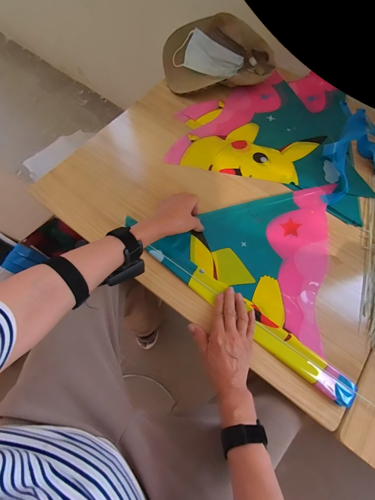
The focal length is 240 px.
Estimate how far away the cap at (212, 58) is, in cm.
64.5
